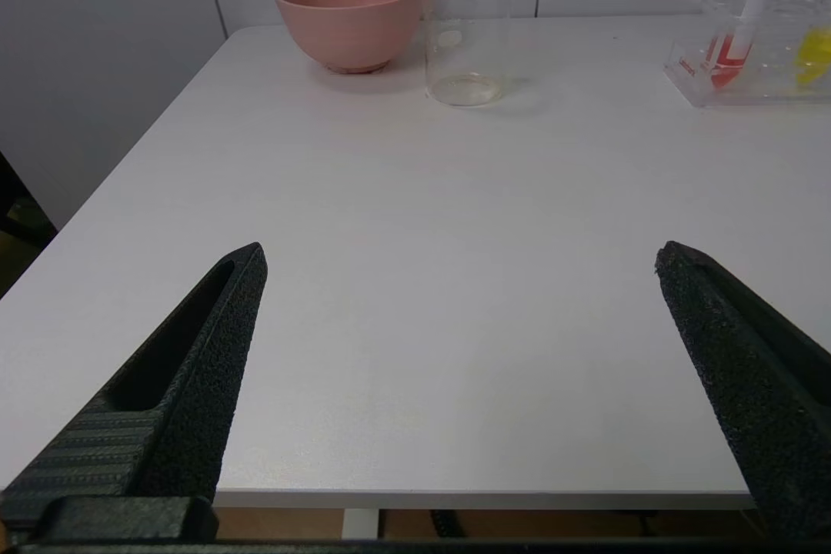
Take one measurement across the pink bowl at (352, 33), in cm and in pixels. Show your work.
Actual size: about 11.7 cm
Edges: (292, 36), (412, 36)
Size in pixels = 412 - 292 = 120 px
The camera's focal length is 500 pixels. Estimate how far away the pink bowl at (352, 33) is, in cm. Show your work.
Distance from the camera = focal length * actual size / size in pixels = 500 * 11.7 / 120 = 48.8 cm
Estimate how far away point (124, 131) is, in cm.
76.7
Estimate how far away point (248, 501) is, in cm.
21.4
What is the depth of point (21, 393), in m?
0.251
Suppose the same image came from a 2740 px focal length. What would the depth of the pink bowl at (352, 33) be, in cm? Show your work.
Distance from the camera = focal length * actual size / size in pixels = 2740 * 11.7 / 120 = 267.1 cm
